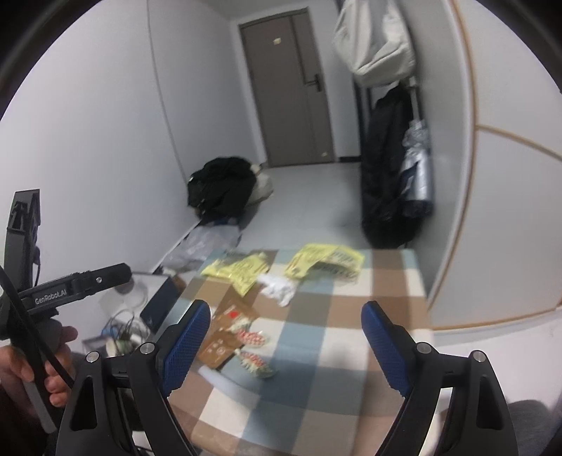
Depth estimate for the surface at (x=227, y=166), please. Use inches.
50.3 in.

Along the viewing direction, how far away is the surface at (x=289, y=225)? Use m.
1.409 m.

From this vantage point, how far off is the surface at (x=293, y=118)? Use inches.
88.6 in.

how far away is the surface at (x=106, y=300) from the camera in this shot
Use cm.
76.1 cm.

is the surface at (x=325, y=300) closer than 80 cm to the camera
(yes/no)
Yes.

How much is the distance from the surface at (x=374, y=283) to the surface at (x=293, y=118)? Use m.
2.450 m.

